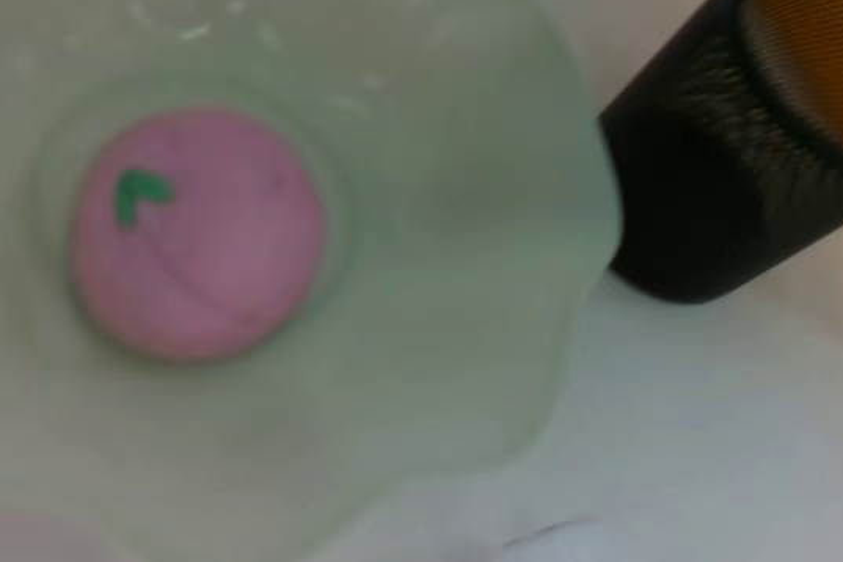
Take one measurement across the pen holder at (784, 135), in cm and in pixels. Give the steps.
Physical size ~ 7.7 cm
Edge pixels: (699, 9), (826, 234)
Apparent size = sqrt((826 - 699)**2 + (234 - 9)**2) = 258 px
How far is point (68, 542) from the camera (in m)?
0.236
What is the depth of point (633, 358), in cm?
32.1
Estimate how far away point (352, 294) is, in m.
0.284
